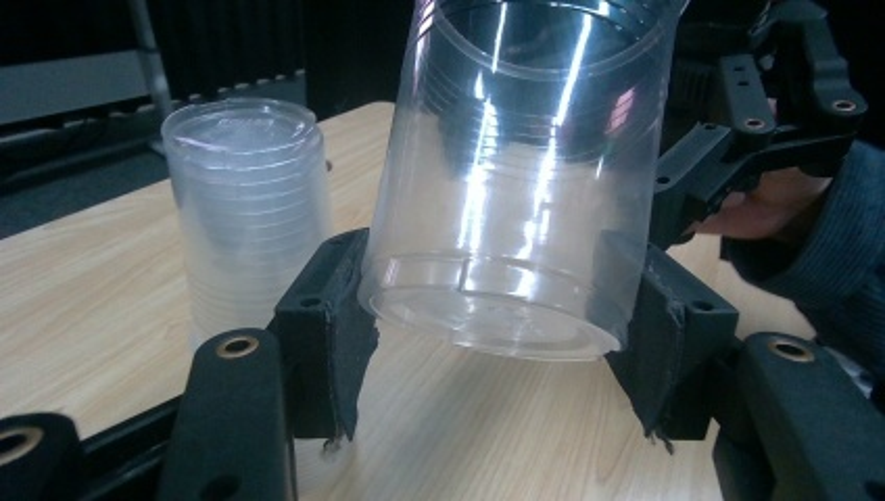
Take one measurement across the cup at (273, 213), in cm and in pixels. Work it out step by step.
Physical size ≈ 5.0 cm
Opposite edges: (179, 227), (328, 206)
Apparent size = √((328 - 179)² + (227 - 206)²) = 150 px
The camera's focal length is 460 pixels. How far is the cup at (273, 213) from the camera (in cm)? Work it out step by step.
Depth = focal length × physical size / apparent size = 460 × 5.0 / 150 = 15.3 cm
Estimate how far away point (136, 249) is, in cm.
37.5
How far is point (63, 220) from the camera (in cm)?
39.4
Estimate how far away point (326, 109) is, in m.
1.58
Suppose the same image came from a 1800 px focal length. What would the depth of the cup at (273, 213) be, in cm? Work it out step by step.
Depth = focal length × physical size / apparent size = 1800 × 5.0 / 150 = 60.0 cm
